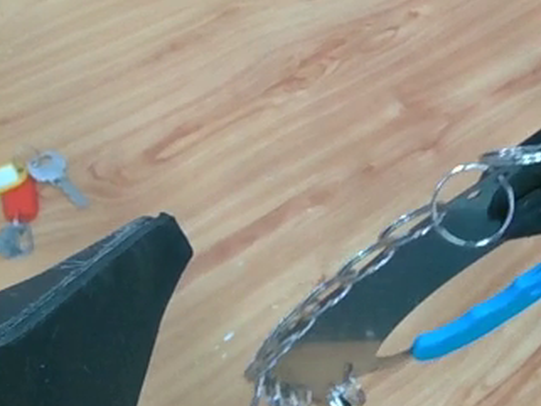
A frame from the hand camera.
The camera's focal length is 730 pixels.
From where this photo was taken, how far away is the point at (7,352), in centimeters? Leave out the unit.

8.8

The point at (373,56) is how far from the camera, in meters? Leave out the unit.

0.645

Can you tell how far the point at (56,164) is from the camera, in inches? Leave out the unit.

21.9

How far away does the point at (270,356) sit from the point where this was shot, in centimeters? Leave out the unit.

25.8

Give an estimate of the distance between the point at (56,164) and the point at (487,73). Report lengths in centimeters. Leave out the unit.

38.0

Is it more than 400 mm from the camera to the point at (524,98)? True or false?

true

